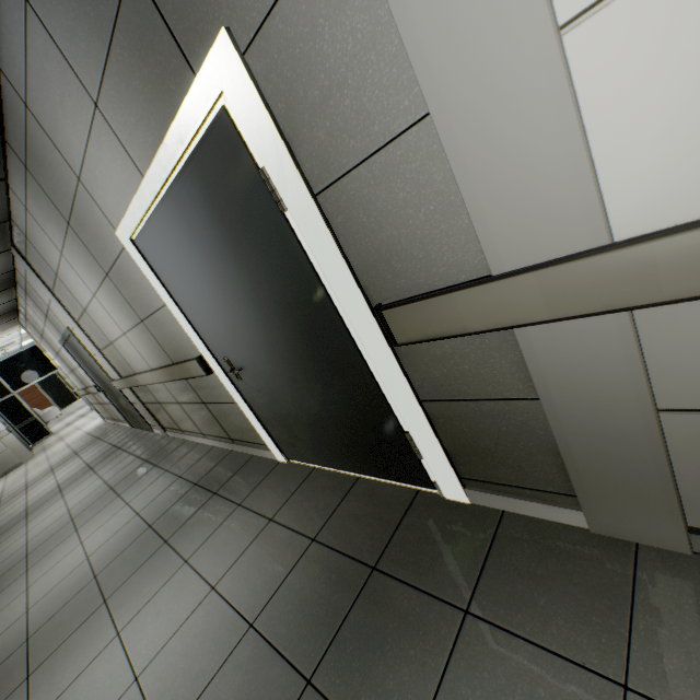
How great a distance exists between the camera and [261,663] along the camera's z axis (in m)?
1.59

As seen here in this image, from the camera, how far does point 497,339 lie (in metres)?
1.21

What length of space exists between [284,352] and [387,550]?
119 centimetres

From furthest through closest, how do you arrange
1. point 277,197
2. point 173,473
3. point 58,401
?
point 58,401 > point 173,473 > point 277,197

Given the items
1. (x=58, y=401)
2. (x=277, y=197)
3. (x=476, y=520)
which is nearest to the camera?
(x=277, y=197)

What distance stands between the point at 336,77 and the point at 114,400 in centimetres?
773

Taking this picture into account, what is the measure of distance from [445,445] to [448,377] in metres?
0.43

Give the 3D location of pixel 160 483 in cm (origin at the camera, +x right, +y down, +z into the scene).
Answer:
(-218, 154, 402)

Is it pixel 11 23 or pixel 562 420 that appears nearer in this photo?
pixel 562 420

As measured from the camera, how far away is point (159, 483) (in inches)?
159

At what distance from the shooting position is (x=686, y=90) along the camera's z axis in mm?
667

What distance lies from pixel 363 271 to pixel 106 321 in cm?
389

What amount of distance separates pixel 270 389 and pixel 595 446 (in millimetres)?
1878

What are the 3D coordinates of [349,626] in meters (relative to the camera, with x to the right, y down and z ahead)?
(0.00, 1.22, 1.54)

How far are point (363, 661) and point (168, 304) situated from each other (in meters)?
2.46

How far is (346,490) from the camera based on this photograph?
234 cm

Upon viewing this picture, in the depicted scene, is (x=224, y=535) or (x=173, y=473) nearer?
(x=224, y=535)

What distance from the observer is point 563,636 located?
3.83 ft

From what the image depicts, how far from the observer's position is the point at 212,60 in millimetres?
1220

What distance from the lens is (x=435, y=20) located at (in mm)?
802

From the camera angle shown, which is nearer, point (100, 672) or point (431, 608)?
point (431, 608)

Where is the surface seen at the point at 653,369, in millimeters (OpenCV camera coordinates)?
(839, 53, 968)

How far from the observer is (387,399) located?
1.75 m
